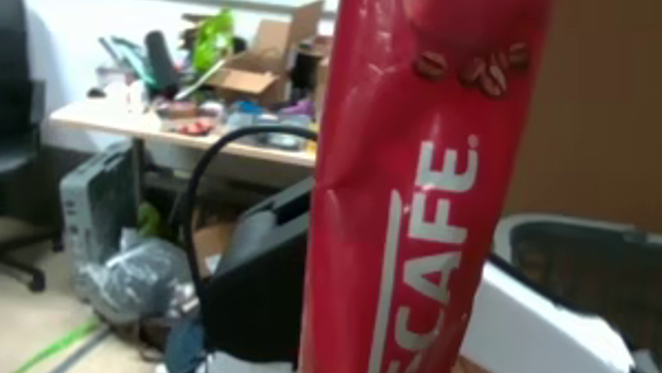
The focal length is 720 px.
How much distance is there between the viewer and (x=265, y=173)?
226.5 centimetres

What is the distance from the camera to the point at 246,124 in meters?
2.09

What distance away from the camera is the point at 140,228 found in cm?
240.3

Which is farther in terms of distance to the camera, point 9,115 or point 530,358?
point 9,115

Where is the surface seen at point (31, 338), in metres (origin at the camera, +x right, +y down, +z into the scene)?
(-0.891, 0.456, 2.129)

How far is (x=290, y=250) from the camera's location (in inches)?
14.23

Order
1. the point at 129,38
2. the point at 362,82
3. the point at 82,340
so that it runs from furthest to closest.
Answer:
the point at 129,38
the point at 82,340
the point at 362,82

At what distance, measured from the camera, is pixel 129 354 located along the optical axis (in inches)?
82.35

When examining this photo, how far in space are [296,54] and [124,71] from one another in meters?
0.58

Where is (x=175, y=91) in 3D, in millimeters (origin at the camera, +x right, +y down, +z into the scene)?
(-478, -291, 2231)

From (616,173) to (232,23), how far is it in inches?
63.54

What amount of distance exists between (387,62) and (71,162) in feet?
9.02

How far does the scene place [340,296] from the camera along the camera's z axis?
0.292ft

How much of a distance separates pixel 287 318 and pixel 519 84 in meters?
0.31

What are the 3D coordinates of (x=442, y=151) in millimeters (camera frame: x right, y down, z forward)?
(13, -4, 85)

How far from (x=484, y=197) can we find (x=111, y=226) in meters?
2.35

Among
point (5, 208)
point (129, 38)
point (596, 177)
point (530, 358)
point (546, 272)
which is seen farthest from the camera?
point (5, 208)

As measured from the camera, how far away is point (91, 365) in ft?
6.65

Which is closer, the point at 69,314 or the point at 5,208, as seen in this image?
the point at 69,314

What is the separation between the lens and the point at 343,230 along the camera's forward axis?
3.45 inches

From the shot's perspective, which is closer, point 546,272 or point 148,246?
point 546,272

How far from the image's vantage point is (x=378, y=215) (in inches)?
3.38

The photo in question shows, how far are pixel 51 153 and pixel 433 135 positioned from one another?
109.29 inches
